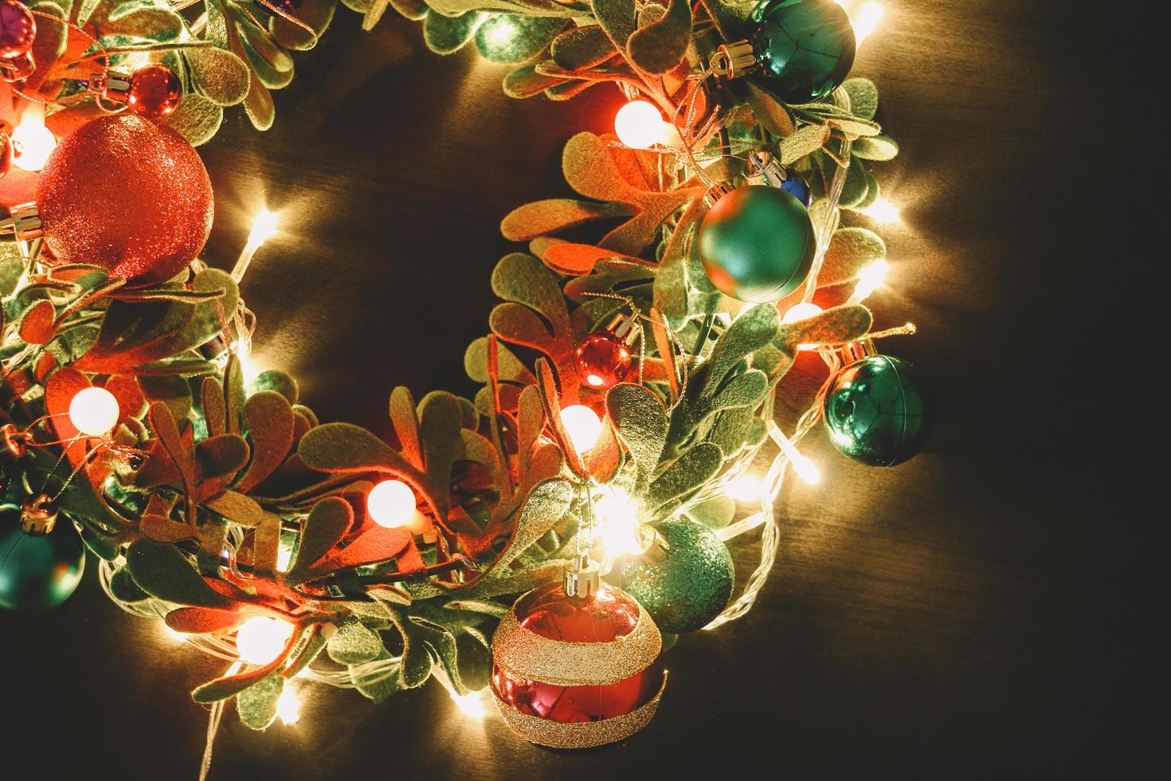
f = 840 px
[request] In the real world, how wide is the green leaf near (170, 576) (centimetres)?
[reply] 1.7 centimetres
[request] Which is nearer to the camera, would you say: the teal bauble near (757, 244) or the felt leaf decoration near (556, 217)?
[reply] the teal bauble
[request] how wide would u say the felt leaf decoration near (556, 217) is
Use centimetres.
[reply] 1.3 centimetres
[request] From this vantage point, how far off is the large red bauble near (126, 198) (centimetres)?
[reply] 28.9 centimetres
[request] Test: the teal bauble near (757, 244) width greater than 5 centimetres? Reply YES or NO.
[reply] NO
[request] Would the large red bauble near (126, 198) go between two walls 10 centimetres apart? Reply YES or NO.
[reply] YES
